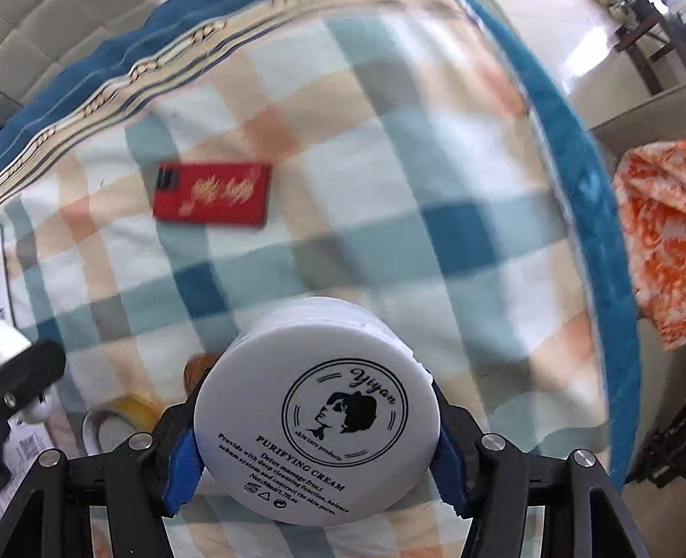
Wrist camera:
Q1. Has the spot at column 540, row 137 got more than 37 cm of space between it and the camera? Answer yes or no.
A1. No

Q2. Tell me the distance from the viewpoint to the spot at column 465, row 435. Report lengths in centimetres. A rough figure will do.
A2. 8 cm

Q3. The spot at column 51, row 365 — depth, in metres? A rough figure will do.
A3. 0.10 m

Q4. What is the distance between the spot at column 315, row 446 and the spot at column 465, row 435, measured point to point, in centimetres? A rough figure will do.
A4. 4 cm

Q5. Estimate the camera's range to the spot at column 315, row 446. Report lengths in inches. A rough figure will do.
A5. 3 in

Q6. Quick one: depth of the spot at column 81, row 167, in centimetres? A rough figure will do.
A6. 17 cm

